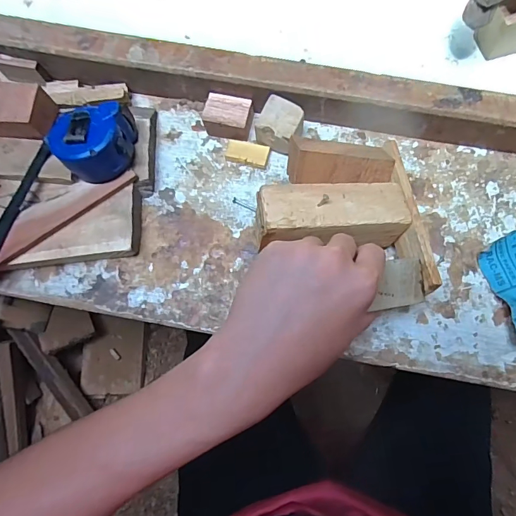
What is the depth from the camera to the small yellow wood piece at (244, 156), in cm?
40.9
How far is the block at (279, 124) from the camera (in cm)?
39.8
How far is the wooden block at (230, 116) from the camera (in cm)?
41.0
